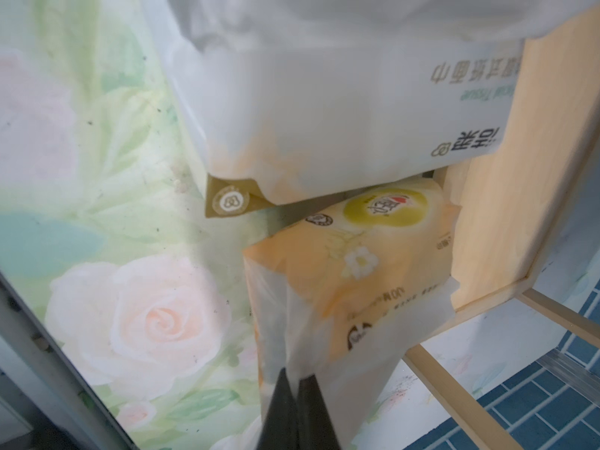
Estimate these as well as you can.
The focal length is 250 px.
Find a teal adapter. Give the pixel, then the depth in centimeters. not visible
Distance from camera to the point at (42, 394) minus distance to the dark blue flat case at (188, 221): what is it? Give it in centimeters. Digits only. dark blue flat case not visible
